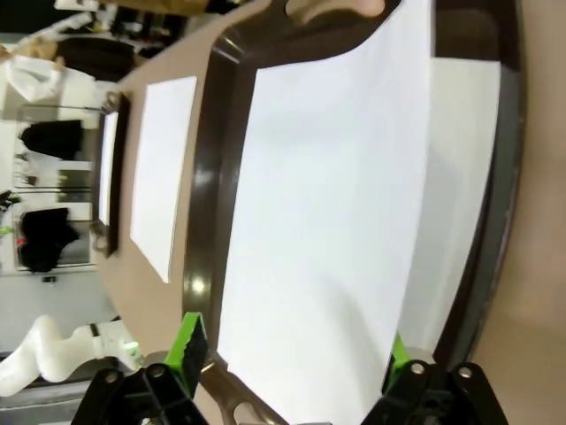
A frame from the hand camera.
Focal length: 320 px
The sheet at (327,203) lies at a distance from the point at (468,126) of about 4 inches.
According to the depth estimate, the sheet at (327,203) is 8 inches from the camera.
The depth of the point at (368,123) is 7 inches.
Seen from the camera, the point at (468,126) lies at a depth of 6 inches.
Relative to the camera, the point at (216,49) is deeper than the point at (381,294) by 4 inches.
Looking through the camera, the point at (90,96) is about 139 inches away.
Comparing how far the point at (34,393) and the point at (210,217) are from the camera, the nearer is the point at (210,217).
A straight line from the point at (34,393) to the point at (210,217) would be 173 inches long.
